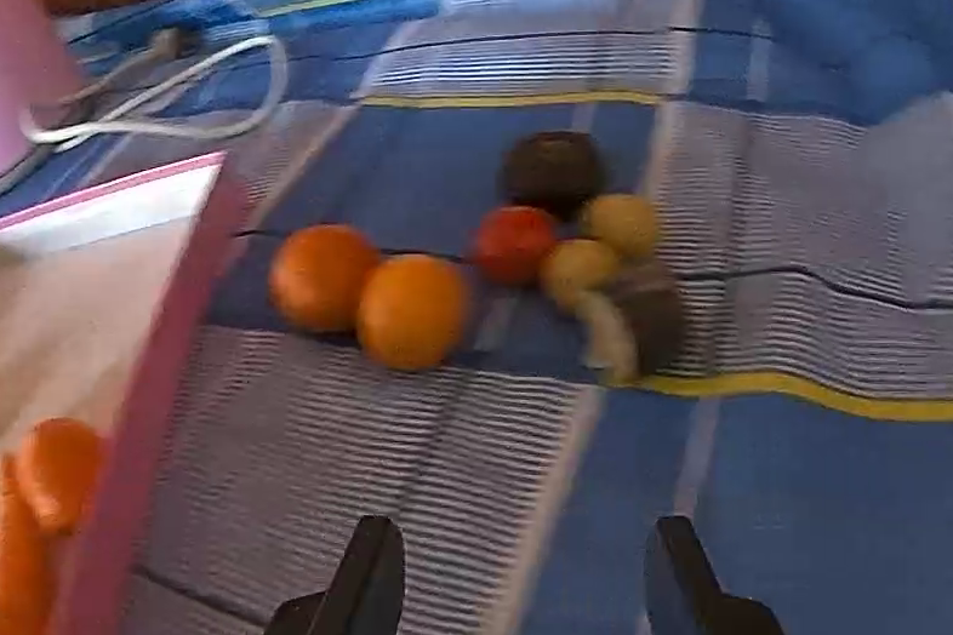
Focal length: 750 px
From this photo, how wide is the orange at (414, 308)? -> 3.6 cm
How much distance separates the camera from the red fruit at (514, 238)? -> 26.1 cm
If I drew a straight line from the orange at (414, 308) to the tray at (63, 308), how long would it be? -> 20.3 cm
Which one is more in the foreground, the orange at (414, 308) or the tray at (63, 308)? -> the orange
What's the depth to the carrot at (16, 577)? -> 18.7 cm
